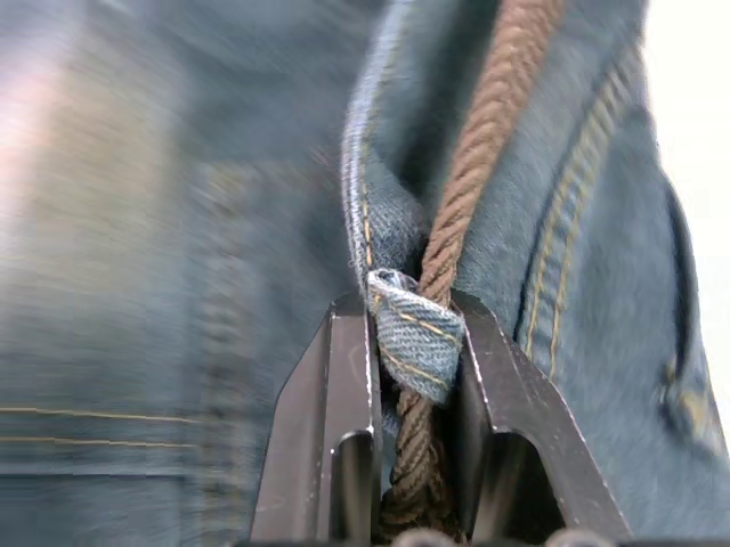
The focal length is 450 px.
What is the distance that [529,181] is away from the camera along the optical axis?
11.2 cm

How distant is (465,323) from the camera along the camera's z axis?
0.242 ft

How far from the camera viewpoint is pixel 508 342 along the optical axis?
0.230 ft

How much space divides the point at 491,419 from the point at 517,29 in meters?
0.069

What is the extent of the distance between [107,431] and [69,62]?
0.125 meters

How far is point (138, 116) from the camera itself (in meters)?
0.148

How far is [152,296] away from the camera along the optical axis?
0.415 feet

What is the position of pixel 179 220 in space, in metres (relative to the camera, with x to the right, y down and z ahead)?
(-0.056, -0.015, 0.136)

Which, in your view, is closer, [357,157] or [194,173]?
[357,157]

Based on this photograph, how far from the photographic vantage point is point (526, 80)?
0.081m

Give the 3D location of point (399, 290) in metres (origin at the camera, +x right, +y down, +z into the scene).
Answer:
(0.006, 0.003, 0.073)

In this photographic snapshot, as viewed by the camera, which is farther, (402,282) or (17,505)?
(17,505)

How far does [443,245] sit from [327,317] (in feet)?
0.077

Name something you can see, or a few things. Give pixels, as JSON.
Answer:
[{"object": "belt cord", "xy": [479, 136]}]

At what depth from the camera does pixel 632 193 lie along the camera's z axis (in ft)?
0.448

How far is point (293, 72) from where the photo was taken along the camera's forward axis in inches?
6.44

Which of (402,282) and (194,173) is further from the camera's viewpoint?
(194,173)
